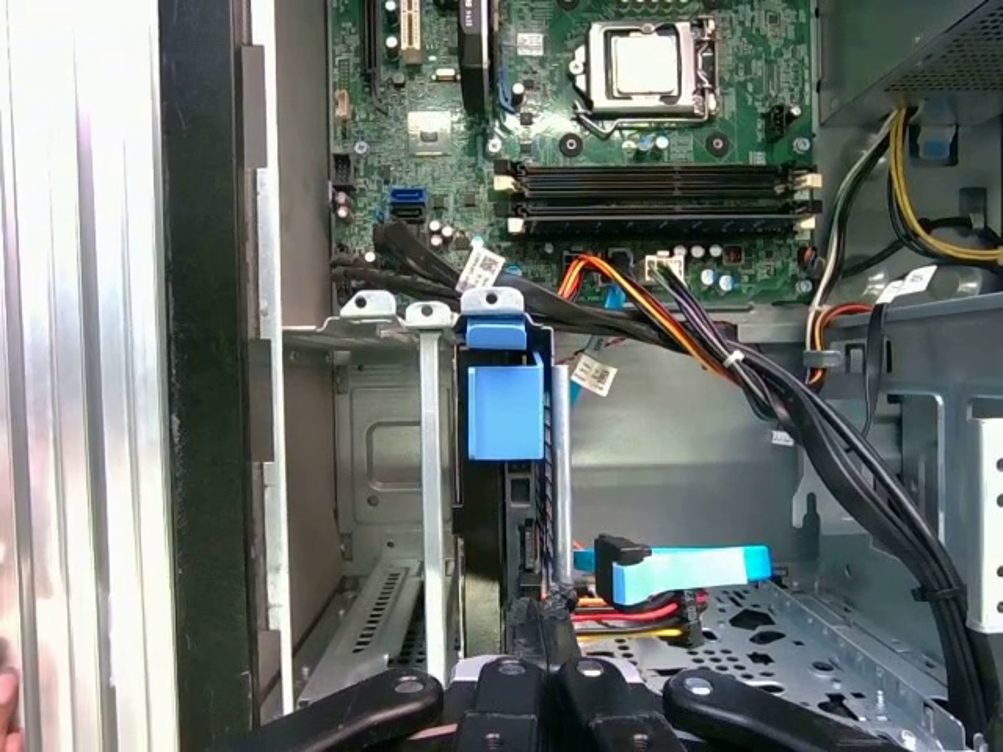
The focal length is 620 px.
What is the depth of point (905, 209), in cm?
28.8
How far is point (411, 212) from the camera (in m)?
0.303
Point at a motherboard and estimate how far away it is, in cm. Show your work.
Position in the image: (541, 132)
Endpoints: (331, 152), (812, 152)
Apparent span = 812 − 331 = 481 px
Actual span ≈ 24.2 cm
Distance from the camera = focal length × actual span / apparent span = 620 × 24.2 / 481 = 31.2 cm
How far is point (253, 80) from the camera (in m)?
0.158
